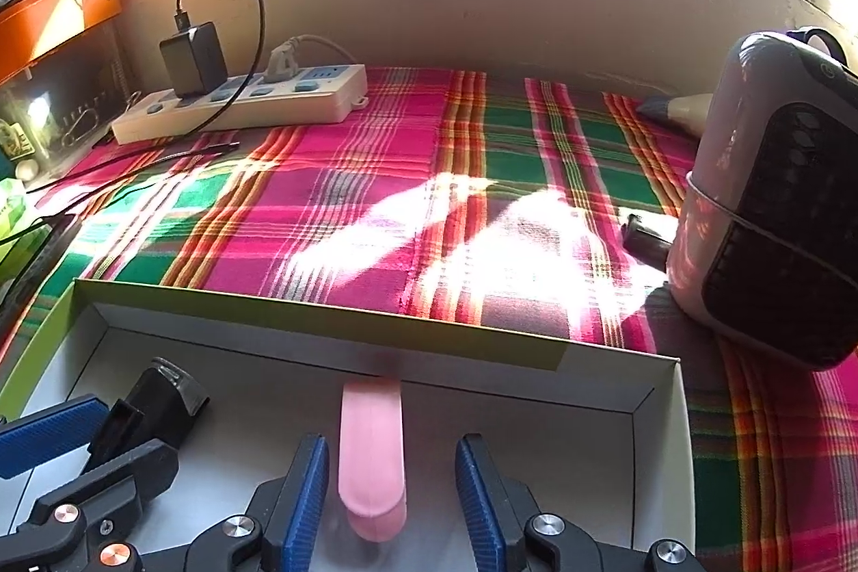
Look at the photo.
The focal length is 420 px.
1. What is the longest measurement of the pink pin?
0.048 meters.
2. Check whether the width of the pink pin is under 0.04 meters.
Yes.
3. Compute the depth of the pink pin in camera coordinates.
0.112 meters.
